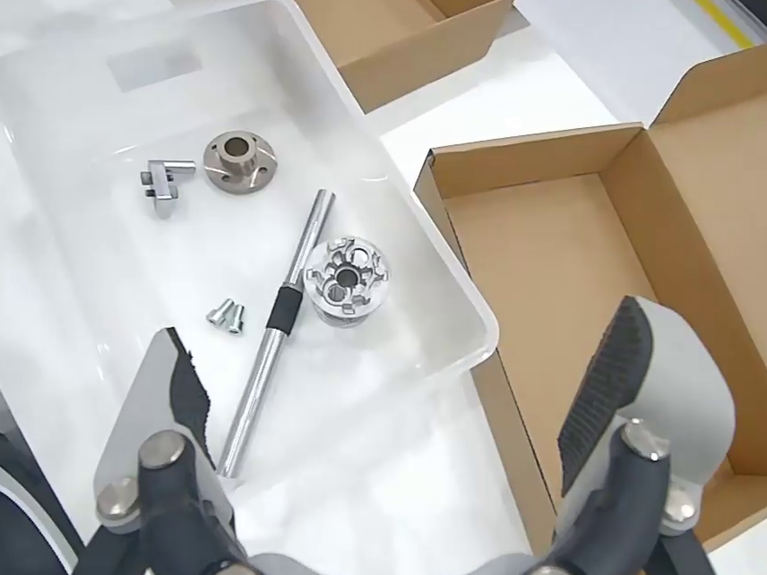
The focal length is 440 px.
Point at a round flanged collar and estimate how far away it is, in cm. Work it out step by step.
Pixel: (238, 162)
Edges: (202, 163), (277, 163)
Size in pixels = 277 - 202 = 75 px
True size ≈ 5.7 cm
Depth = focal length * true size / size in pixels = 440 * 5.7 / 75 = 33.4 cm
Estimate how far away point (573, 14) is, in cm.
138.1
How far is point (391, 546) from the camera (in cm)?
29.3
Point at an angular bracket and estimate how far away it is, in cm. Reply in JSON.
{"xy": [163, 177], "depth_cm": 32.3}
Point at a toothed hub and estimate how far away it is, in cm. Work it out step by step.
Pixel: (345, 277)
Edges: (328, 241), (366, 317)
Size in pixels = sqrt((366 - 328)^2 + (317 - 241)^2) = 85 px
True size ≈ 5.8 cm
Depth = focal length * true size / size in pixels = 440 * 5.8 / 85 = 30.0 cm
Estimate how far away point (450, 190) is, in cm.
37.5
